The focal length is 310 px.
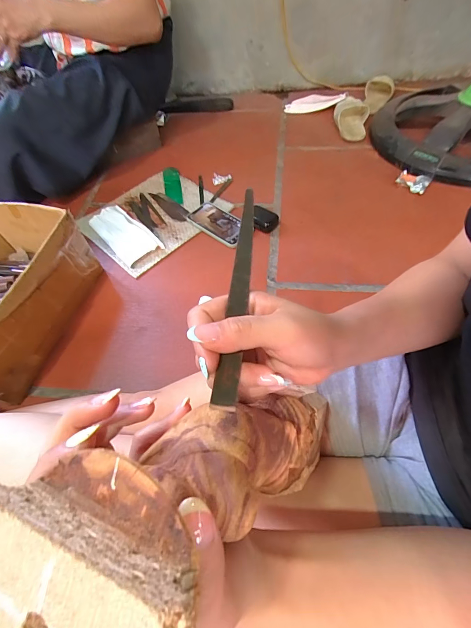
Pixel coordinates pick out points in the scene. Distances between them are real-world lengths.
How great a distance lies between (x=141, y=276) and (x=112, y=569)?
63.1 centimetres

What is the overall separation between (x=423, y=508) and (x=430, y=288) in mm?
201

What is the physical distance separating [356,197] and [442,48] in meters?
0.819

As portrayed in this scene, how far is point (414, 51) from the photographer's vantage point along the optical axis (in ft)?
3.508

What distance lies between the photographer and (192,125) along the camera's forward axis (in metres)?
1.049

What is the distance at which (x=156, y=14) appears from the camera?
0.687 metres

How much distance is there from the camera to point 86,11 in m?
0.667

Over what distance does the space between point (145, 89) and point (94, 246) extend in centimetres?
49.2

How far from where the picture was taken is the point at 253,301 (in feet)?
0.702

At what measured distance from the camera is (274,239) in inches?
27.46

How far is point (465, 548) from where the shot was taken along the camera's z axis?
21.6cm

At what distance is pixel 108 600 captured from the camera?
0.077m

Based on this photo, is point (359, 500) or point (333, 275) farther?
point (333, 275)

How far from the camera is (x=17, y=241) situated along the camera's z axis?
2.203 ft

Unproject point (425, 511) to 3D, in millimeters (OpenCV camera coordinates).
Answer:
(170, 176, 275)

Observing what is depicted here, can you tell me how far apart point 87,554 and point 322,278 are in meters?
0.596

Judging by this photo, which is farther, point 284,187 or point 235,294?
point 284,187

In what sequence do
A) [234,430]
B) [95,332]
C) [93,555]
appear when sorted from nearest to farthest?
[93,555]
[234,430]
[95,332]

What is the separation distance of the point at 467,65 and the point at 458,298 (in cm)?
133.8

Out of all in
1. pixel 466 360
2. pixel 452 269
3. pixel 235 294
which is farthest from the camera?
pixel 452 269

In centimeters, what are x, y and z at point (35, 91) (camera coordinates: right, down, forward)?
(-43.4, -48.4, 66.9)

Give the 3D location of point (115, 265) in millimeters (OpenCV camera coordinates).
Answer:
(-269, -109, 692)

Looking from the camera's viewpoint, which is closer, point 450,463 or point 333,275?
point 450,463
